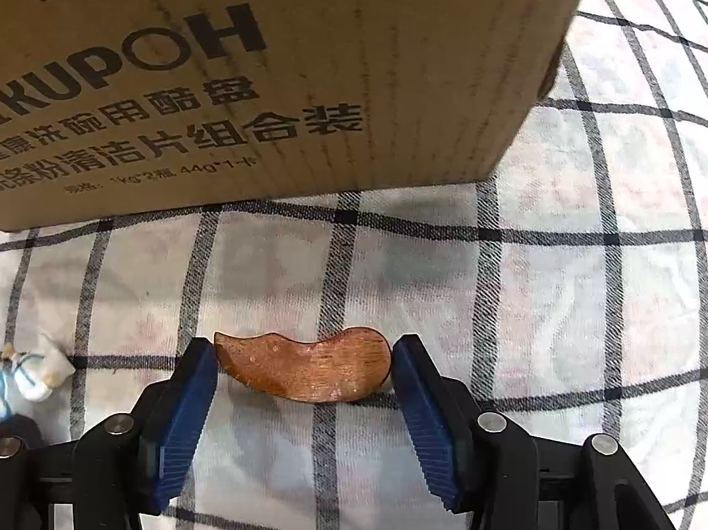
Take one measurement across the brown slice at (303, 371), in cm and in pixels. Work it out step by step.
Physical size: about 1.7 cm
Edge pixels: (302, 342), (304, 401)
Apparent size = sqrt((304 - 302)^2 + (401 - 342)^2) = 59 px
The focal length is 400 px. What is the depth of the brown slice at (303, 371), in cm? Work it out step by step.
Depth = focal length * physical size / apparent size = 400 * 1.7 / 59 = 11.5 cm
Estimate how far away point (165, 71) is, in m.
0.07
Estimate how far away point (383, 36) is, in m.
0.07
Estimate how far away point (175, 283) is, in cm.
14.6
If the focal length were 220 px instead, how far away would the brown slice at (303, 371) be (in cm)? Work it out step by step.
Depth = focal length * physical size / apparent size = 220 * 1.7 / 59 = 6.3 cm
